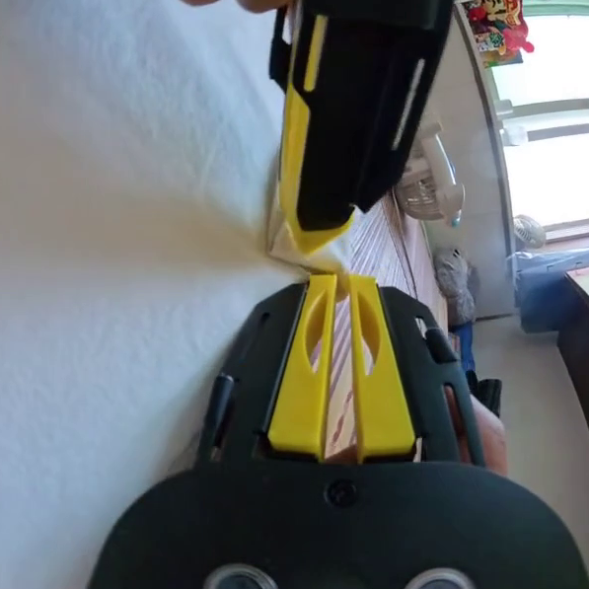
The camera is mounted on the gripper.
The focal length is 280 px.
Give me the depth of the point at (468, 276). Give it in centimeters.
About 141.8 cm.
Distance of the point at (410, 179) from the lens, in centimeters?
It's 61.1 cm away.
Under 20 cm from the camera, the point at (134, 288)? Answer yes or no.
Yes.
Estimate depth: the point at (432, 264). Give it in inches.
The depth is 50.1 in.
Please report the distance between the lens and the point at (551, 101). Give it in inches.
It's about 36.9 in away.
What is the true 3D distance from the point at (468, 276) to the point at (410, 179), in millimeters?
1109 mm or so.
